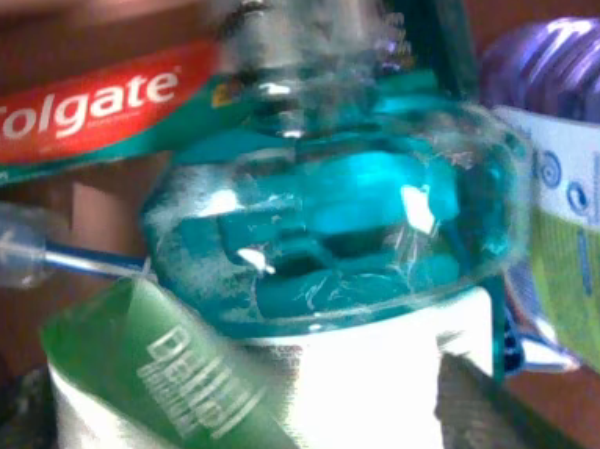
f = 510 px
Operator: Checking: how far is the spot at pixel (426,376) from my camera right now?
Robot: 0.114 m
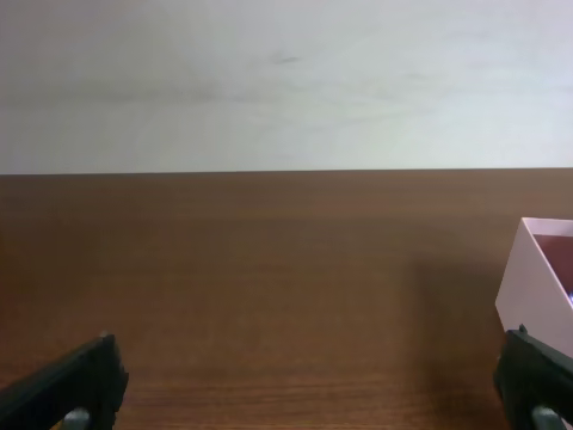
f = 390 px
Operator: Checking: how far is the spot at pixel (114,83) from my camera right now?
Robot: 0.587 m
